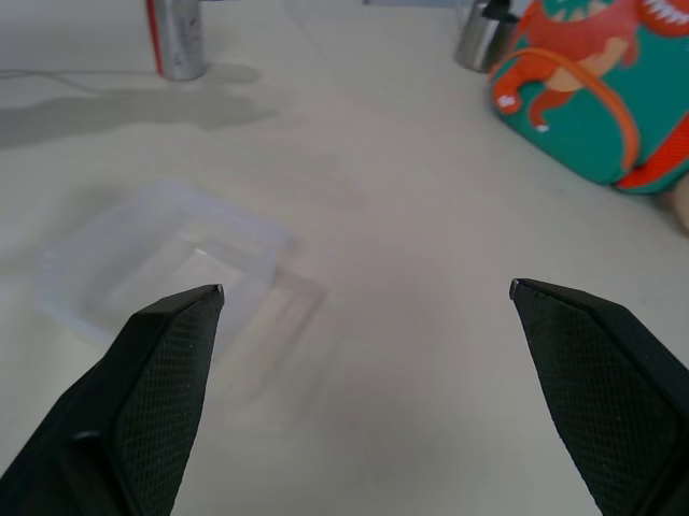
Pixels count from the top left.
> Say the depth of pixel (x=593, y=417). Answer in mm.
72 millimetres
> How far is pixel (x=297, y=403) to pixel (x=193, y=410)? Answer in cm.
16.5 centimetres
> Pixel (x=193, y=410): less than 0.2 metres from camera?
yes
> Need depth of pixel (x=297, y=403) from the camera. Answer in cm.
23.8 centimetres
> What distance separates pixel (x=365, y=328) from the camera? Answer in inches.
11.0 inches
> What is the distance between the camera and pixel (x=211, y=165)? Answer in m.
0.368 metres
